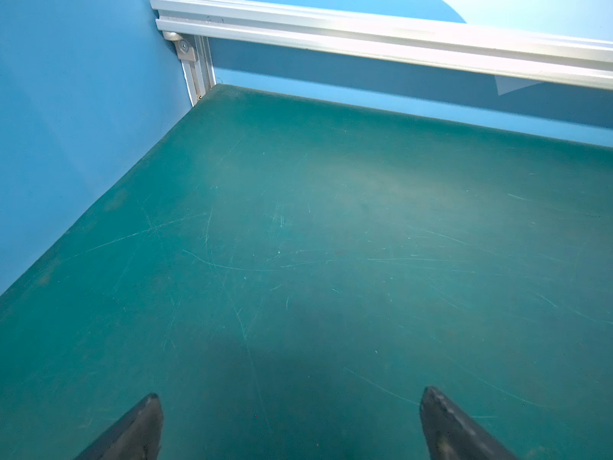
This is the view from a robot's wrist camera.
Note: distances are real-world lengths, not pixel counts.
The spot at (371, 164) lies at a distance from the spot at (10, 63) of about 33.2 cm.
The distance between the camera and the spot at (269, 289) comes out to 18.3 cm.
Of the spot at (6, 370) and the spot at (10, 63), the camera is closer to the spot at (6, 370).
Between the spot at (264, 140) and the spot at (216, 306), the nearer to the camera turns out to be the spot at (216, 306).
